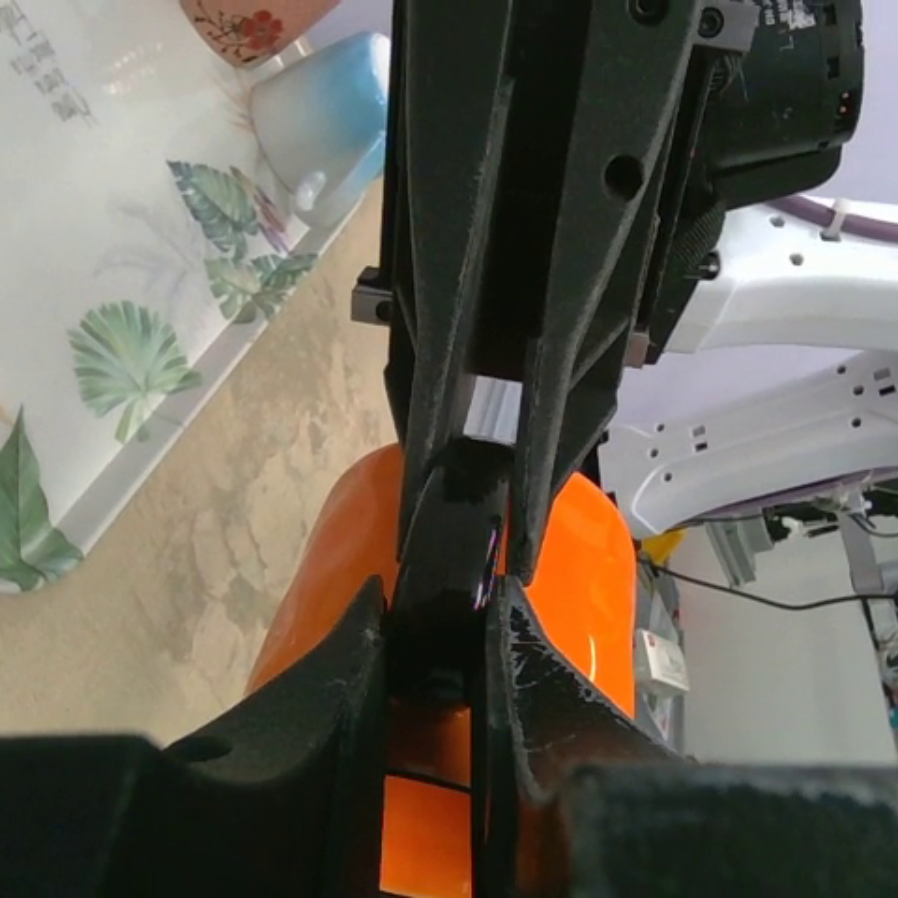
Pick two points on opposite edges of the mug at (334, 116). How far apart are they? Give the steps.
Actual span ≈ 9.0 cm
Endpoints: (305, 57), (369, 185)
Apparent span = √((369 − 305)² + (185 − 57)²) = 143 px
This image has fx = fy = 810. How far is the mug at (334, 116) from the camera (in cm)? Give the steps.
Distance from the camera = focal length × actual span / apparent span = 810 × 9.0 / 143 = 51.0 cm
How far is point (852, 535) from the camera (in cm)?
88.5
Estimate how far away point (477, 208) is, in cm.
15.7
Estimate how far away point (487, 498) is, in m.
0.139
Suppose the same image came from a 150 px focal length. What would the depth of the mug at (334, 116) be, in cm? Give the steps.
Distance from the camera = focal length × actual span / apparent span = 150 × 9.0 / 143 = 9.4 cm
